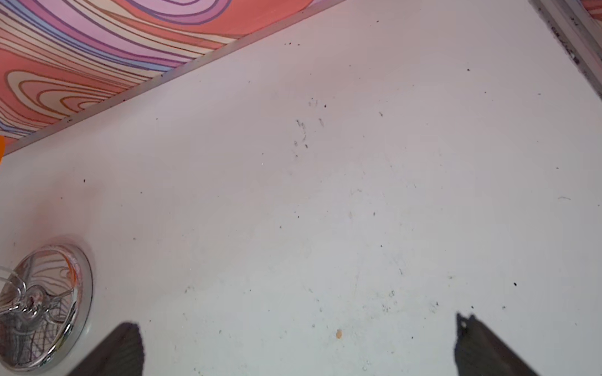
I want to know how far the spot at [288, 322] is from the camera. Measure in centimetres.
about 41.0 centimeters
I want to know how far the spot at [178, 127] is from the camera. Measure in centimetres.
about 53.6 centimeters
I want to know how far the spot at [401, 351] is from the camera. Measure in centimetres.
about 37.1 centimeters
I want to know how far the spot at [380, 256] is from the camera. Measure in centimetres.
about 39.9 centimeters
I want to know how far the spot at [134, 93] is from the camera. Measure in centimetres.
about 61.0 centimeters
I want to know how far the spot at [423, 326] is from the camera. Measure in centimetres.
about 37.0 centimeters
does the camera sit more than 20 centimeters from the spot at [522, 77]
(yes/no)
yes
